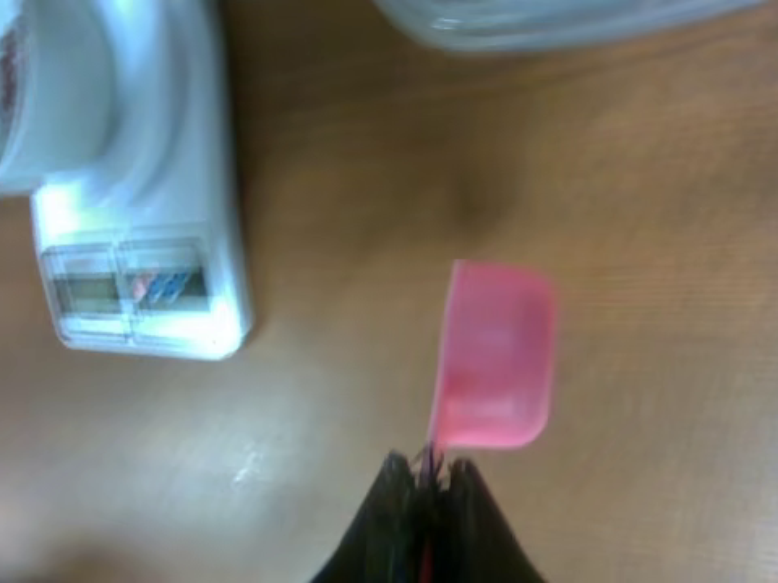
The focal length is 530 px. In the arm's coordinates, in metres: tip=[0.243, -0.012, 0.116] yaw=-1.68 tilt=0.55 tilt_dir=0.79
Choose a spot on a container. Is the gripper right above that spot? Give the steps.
Container: pixel (456, 25)
Where the gripper would land: (576, 354)
Error right in the picture ≈ -0.020 m
Error up in the picture ≈ 0.101 m
Picture right, in the arm's axes = (cos(yaw), sin(yaw)) = (cos(-1.68), sin(-1.68)) = (-0.109, -0.994)
Picture up, in the arm's axes = (-sin(yaw), cos(yaw)) = (0.994, -0.109)
Move = error right × picture right + error up × picture up = -0.020 × (-0.109, -0.994) + 0.101 × (0.994, -0.109) = (0.103, 0.009) m
Goal = tip + move = (0.243, -0.012) + (0.103, 0.009) = (0.346, -0.003) m
Distance to move = √(0.103² + 0.009²) = 0.103 m
Lined up (within 0.02 m)? 0.103 ≥ 0.02, so no
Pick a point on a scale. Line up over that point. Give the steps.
Scale: pixel (136, 217)
Where the gripper would land: (576, 354)
Error right in the picture ≈ -0.227 m
Error up in the picture ≈ 0.056 m
Picture right, in the arm's axes = (cos(yaw), sin(yaw)) = (cos(-1.68), sin(-1.68)) = (-0.109, -0.994)
Picture up, in the arm's axes = (-sin(yaw), cos(yaw)) = (0.994, -0.109)
Move = error right × picture right + error up × picture up = -0.227 × (-0.109, -0.994) + 0.056 × (0.994, -0.109) = (0.080, 0.220) m
Goal = tip + move = (0.243, -0.012) + (0.080, 0.220) = (0.323, 0.208) m
Distance to move = √(0.080² + 0.220²) = 0.234 m
Lined up to begin with (within 0.02 m)? 0.234 ≥ 0.02, so no
